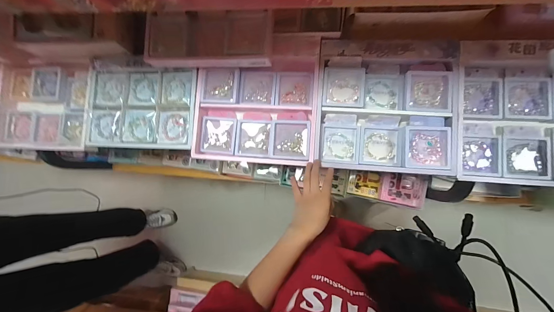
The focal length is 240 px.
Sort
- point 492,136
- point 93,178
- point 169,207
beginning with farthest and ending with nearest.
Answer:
point 169,207
point 93,178
point 492,136

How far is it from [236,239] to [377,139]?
3.290ft

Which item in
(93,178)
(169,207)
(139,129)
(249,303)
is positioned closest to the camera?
(249,303)

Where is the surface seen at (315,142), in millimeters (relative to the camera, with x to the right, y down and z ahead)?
(87, -31, 538)

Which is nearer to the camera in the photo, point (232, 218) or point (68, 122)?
point (68, 122)

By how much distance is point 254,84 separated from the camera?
0.605 meters

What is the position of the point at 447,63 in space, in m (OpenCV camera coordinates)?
(0.366, -0.199, 0.513)

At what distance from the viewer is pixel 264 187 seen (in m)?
1.247

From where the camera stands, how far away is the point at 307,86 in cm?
56.9

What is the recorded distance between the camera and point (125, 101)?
2.011 ft

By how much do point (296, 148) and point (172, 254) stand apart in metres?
1.111

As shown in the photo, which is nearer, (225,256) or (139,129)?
(139,129)

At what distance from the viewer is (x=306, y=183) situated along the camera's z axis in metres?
0.495

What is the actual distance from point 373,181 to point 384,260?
410 millimetres

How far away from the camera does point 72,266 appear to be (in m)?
0.933

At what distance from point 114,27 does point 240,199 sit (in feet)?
3.060

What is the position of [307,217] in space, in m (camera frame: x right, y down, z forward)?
(0.058, 0.115, 0.448)

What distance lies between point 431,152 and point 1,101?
3.710 feet

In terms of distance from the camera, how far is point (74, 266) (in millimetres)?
938

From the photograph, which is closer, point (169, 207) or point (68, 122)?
point (68, 122)

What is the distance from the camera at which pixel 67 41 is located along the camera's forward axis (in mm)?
567

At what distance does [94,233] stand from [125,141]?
723 mm

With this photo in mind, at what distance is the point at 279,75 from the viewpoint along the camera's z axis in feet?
1.907
